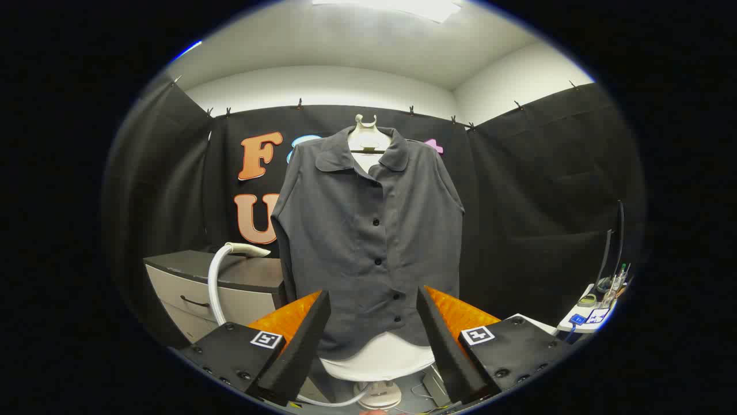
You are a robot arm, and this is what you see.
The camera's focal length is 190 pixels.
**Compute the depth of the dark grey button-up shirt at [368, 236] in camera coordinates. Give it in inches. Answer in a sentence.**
The camera sees the dark grey button-up shirt at [368, 236] at a depth of 16.0 in.

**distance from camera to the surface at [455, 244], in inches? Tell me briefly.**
The depth of the surface at [455, 244] is 16.3 in.

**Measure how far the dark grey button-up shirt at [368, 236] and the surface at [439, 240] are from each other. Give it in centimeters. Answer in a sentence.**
The distance separating the dark grey button-up shirt at [368, 236] and the surface at [439, 240] is roughly 16.9 cm.

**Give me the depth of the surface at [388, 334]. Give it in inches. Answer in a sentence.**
In this image, the depth of the surface at [388, 334] is roughly 15.0 in.

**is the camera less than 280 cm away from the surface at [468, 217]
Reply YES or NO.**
YES

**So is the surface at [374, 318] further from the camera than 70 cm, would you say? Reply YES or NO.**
NO

